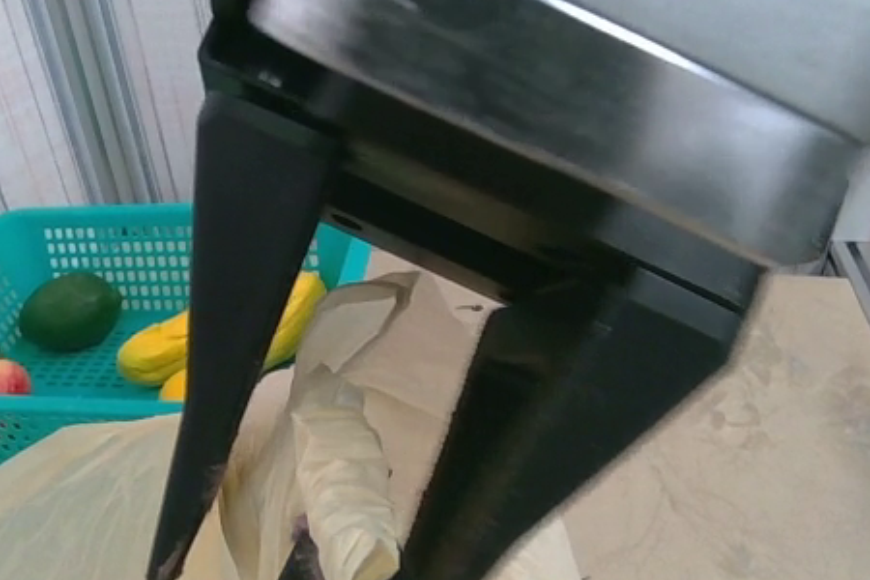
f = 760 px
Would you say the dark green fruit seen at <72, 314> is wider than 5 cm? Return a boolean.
true
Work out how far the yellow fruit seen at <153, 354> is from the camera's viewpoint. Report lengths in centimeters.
around 57.6 cm
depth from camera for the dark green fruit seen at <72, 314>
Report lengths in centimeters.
around 62.9 cm
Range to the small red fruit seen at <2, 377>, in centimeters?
around 56.2 cm
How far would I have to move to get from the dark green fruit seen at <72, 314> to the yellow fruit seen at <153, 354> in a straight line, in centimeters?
around 10.1 cm
